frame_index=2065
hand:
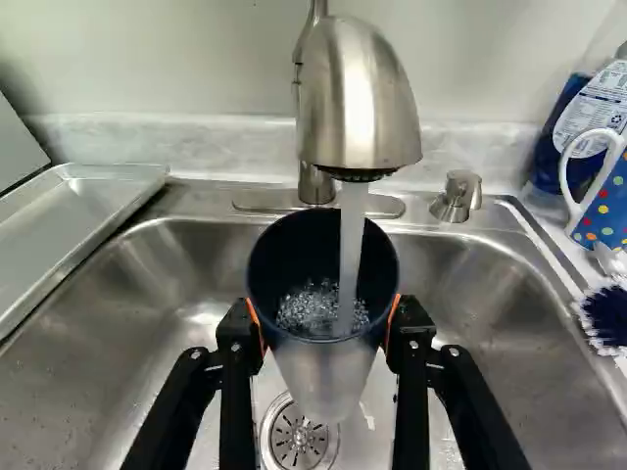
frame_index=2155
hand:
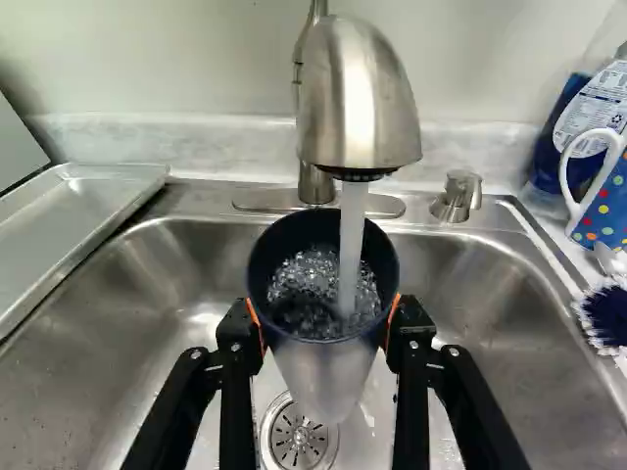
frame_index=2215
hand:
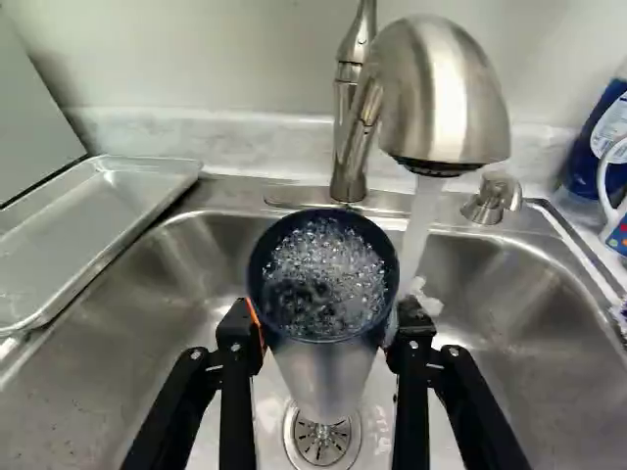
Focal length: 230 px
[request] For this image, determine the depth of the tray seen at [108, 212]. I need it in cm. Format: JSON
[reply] {"answer_cm": 35.0}
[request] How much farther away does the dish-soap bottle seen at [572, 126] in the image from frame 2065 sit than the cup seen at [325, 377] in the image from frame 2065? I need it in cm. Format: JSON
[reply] {"answer_cm": 16.9}
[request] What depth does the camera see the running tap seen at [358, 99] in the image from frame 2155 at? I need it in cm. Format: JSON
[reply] {"answer_cm": 8.6}
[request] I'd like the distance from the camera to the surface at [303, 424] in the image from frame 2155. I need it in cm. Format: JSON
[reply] {"answer_cm": 34.3}
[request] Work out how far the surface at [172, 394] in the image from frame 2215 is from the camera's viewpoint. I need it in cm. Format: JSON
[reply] {"answer_cm": 10.0}
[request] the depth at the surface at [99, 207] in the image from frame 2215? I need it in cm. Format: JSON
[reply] {"answer_cm": 36.0}
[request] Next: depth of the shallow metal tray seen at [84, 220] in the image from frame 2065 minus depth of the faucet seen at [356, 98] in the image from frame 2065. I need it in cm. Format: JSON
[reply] {"answer_cm": 24.7}
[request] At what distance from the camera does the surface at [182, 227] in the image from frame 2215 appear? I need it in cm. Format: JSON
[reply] {"answer_cm": 34.7}
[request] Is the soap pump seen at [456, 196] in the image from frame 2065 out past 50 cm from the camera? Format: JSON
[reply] {"answer": false}
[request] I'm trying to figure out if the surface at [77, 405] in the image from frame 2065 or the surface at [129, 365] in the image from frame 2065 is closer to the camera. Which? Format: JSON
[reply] {"answer": "surface at [77, 405] in the image from frame 2065"}
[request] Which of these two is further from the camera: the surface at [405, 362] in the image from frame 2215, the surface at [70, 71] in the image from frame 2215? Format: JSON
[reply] {"answer": "surface at [70, 71] in the image from frame 2215"}
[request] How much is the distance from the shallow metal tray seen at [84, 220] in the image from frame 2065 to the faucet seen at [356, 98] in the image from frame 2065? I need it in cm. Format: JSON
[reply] {"answer_cm": 43.4}
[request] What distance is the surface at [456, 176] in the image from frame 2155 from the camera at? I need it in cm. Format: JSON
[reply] {"answer_cm": 30.2}
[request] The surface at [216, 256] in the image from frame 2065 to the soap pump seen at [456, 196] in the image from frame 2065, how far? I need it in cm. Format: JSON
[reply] {"answer_cm": 36.6}
